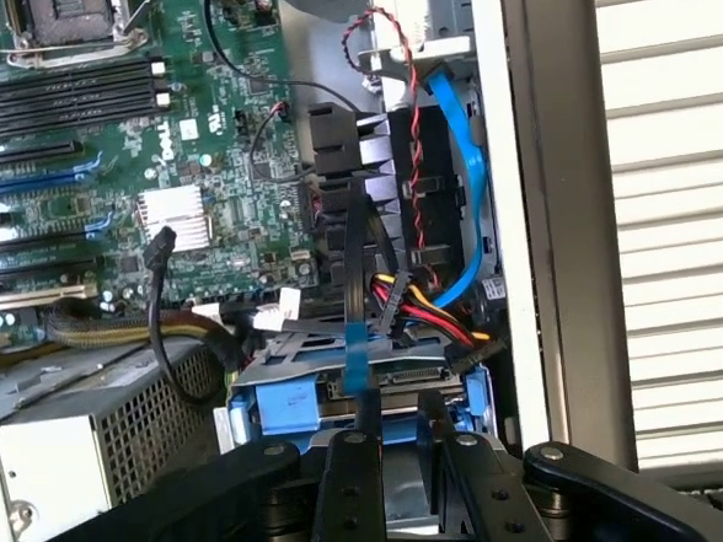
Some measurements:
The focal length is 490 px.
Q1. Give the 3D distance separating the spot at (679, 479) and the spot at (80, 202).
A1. approximately 19.6 inches

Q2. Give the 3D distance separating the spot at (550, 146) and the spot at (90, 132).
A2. approximately 12.5 inches

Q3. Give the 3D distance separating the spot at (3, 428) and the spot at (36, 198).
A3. approximately 8.0 inches

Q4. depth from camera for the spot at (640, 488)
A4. approximately 3.5 inches

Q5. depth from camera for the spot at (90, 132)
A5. approximately 13.6 inches

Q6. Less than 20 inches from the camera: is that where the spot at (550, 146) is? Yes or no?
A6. yes

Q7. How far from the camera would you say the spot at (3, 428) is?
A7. approximately 8.3 inches

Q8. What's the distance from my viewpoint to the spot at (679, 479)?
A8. approximately 14.4 inches

